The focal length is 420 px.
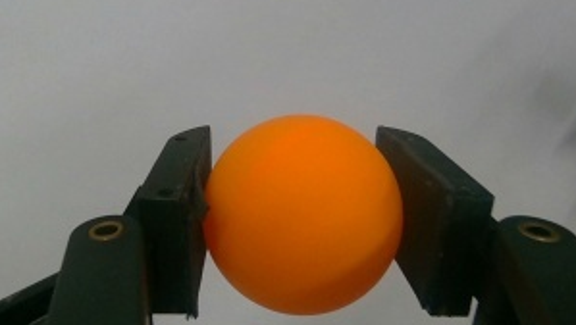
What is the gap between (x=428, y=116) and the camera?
297mm

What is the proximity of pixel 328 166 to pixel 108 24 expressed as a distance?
0.265 metres

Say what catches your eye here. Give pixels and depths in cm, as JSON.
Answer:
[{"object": "orange ball", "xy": [303, 214], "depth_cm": 8.1}]

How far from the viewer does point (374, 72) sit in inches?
12.16

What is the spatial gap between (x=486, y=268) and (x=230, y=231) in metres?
0.048

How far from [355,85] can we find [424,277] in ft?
0.750

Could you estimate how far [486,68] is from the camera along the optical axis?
33.1cm

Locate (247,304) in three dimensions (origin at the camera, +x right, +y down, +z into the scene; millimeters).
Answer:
(-21, 72, 211)

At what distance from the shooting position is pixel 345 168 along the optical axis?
0.282ft

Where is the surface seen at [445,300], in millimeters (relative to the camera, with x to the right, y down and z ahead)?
(30, 27, 84)

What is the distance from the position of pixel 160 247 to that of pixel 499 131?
0.283 metres

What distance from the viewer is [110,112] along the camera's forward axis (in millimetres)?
252

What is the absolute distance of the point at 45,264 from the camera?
201mm

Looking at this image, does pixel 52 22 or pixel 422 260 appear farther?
pixel 52 22

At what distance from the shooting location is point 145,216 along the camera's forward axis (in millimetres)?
74

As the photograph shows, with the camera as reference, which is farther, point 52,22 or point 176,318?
point 52,22

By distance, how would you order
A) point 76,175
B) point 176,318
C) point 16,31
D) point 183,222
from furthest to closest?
point 16,31 → point 76,175 → point 176,318 → point 183,222

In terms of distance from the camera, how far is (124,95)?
26.0cm
